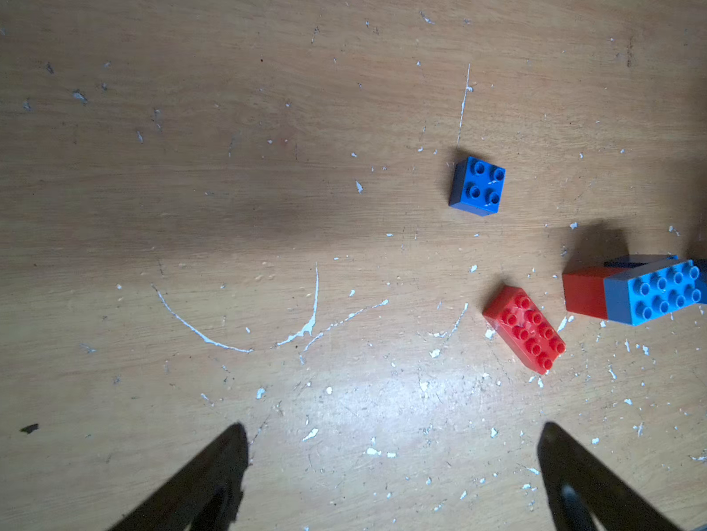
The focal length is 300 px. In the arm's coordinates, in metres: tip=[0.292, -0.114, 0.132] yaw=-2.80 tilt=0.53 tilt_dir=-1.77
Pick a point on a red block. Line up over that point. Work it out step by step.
Red block: at (513, 316)
Where the gripper would land: (331, 336)
Offset right in the picture ≈ 0.137 m
Offset up in the picture ≈ 0.011 m
Picture right, in the arm's axes = (cos(yaw), sin(yaw)) = (cos(-2.80), sin(-2.80)) = (-0.942, -0.335)
Picture up, in the arm's axes = (-sin(yaw), cos(yaw)) = (0.335, -0.942)
Move = offset right × picture right + offset up × picture up = 0.137 × (-0.942, -0.335) + 0.011 × (0.335, -0.942) = (-0.125, -0.056) m
New position = tip + move = (0.292, -0.114) + (-0.125, -0.056) = (0.167, -0.170) m
Distance to move = √((-0.125)² + (-0.056)²) = 0.137 m
Lined up before the move (within 0.02 m)? 0.137 ≥ 0.02, so no
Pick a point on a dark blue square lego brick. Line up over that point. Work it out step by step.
Dark blue square lego brick: at (478, 179)
Where the gripper would land: (331, 336)
Offset right in the picture ≈ 0.105 m
Offset up in the picture ≈ 0.107 m
Picture right, in the arm's axes = (cos(yaw), sin(yaw)) = (cos(-2.80), sin(-2.80)) = (-0.942, -0.335)
Picture up, in the arm's axes = (-sin(yaw), cos(yaw)) = (0.335, -0.942)
Move = offset right × picture right + offset up × picture up = 0.105 × (-0.942, -0.335) + 0.107 × (0.335, -0.942) = (-0.063, -0.136) m
New position = tip + move = (0.292, -0.114) + (-0.063, -0.136) = (0.229, -0.250) m
Distance to move = √((-0.063)² + (-0.136)²) = 0.150 m
Lined up before the move (within 0.02 m)? 0.150 ≥ 0.02, so no
